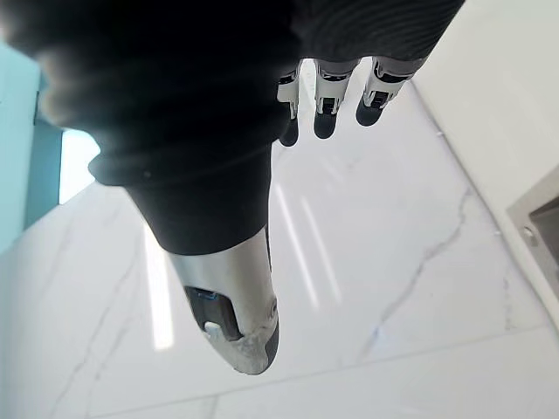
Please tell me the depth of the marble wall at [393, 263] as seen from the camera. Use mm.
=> ~509 mm
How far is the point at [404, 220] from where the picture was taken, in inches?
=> ~20.2 in
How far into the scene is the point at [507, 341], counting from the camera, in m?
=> ~0.411 m
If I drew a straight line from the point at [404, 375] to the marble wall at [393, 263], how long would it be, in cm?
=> ~19.9 cm
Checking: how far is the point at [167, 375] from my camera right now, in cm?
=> ~61.6 cm
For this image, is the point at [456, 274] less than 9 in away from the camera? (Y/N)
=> N
